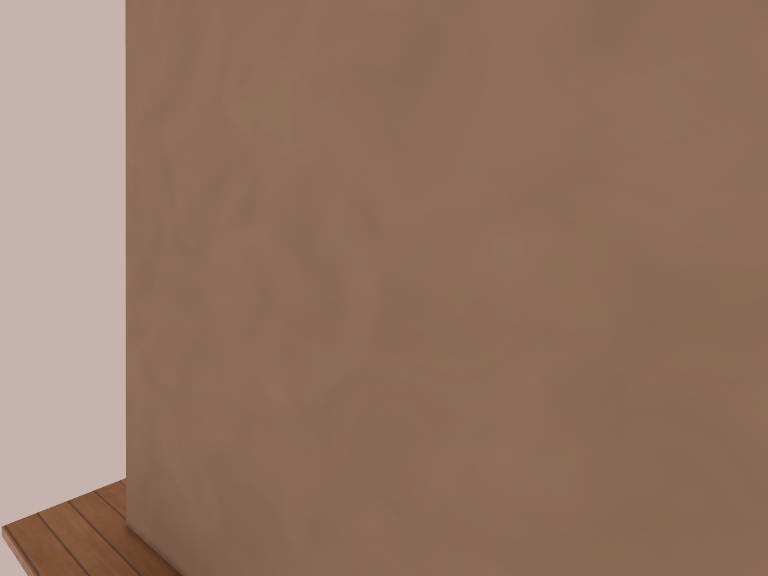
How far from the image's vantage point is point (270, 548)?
4.621 ft

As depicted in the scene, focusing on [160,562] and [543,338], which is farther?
[160,562]

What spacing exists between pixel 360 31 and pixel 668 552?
139.3 cm

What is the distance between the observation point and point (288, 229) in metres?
1.296

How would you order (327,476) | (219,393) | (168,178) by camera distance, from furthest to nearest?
(168,178)
(219,393)
(327,476)

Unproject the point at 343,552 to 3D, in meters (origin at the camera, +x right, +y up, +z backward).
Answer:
(-0.123, -0.804, -1.213)

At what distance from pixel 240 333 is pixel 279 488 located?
1.821 ft

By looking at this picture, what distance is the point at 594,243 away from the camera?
2.619ft

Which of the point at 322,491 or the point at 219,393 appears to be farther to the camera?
the point at 219,393

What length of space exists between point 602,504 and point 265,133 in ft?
4.535

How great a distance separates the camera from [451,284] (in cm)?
97.8

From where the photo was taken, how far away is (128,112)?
1.883 meters

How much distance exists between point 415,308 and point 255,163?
790 millimetres

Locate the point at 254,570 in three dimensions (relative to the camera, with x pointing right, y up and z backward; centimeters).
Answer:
(-47.6, -103.8, -146.5)

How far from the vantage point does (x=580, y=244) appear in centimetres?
81.3

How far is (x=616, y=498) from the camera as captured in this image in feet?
2.602

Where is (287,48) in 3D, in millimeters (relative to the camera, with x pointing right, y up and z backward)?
(-307, 761, -1268)

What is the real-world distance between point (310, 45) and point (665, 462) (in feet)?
4.532

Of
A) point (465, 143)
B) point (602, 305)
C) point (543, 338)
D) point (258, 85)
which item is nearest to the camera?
point (602, 305)

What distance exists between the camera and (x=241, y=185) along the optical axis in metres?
1.425

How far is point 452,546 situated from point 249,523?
84.5 cm

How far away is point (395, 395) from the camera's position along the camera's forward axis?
3.555 ft

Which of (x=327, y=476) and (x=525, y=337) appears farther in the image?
(x=327, y=476)
